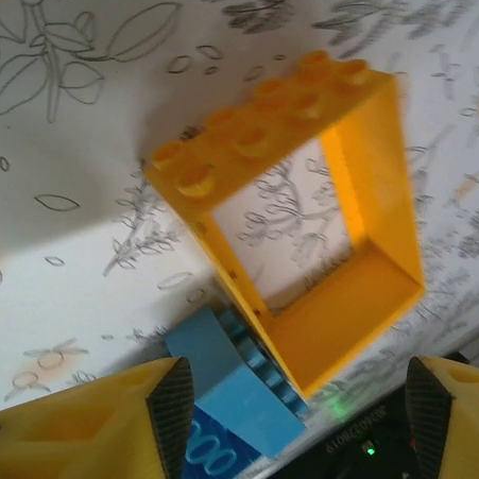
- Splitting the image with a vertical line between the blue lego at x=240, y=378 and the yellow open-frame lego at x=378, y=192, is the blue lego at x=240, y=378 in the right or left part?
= left
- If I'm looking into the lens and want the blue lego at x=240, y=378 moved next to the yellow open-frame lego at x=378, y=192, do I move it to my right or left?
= left
